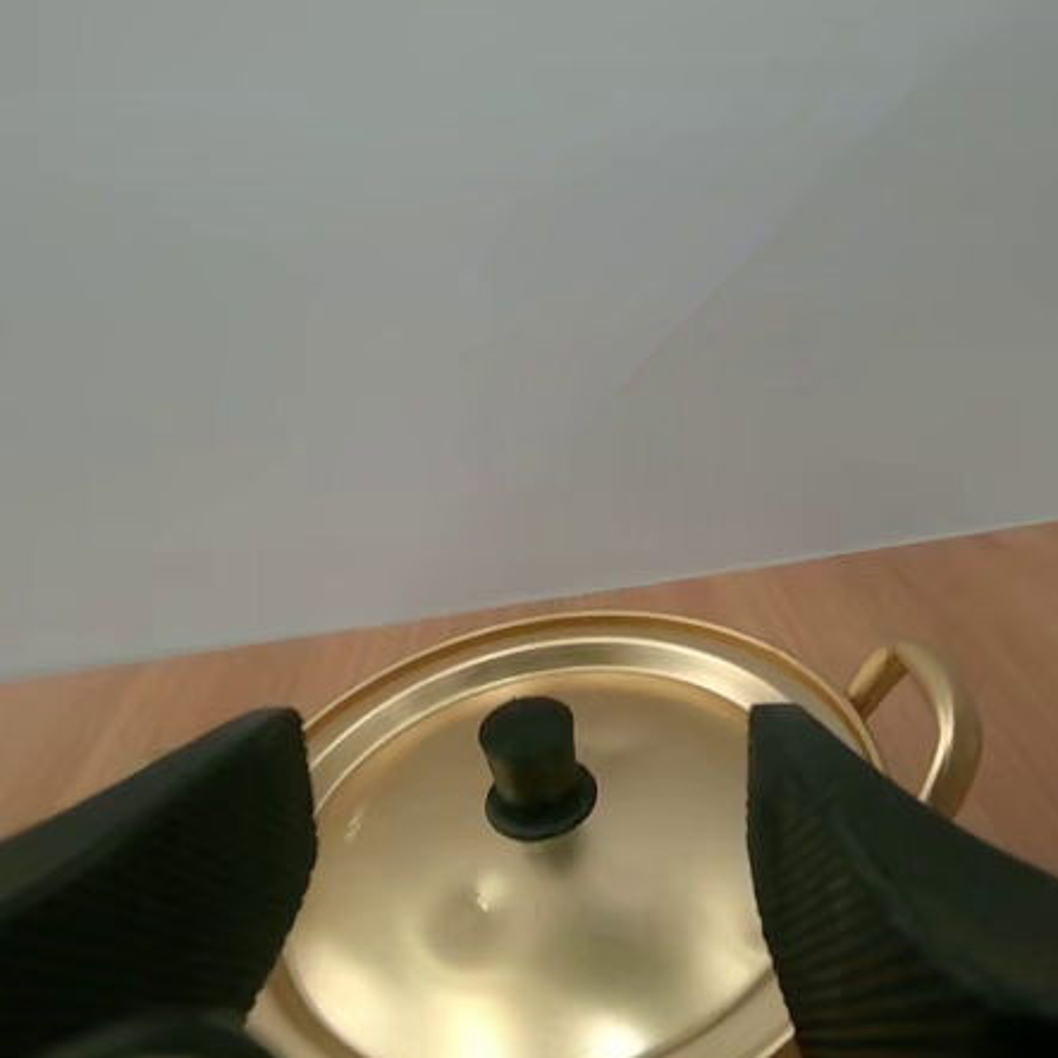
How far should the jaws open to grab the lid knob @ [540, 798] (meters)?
Probably around 0.022 m.

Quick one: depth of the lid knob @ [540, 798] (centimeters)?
I'd estimate 21.6 cm.

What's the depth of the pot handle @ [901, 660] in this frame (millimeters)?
I'd estimate 239 mm.

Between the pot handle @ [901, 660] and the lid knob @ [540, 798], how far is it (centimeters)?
Estimated: 9.8 cm.

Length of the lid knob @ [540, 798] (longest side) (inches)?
Looks like 1.3 in.

